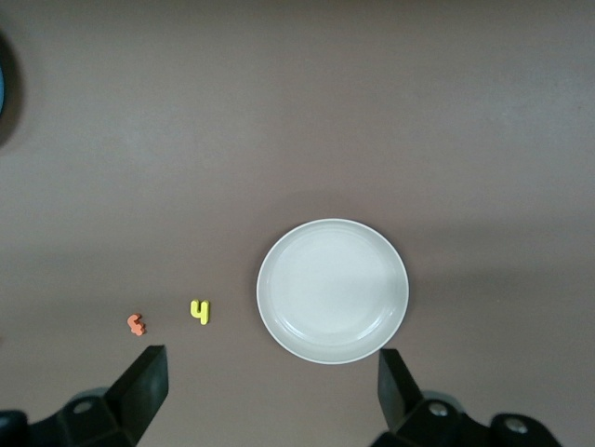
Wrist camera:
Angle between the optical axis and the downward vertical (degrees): 9
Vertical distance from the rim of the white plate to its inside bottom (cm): 2
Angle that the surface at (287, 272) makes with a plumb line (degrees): 85
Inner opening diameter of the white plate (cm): 19
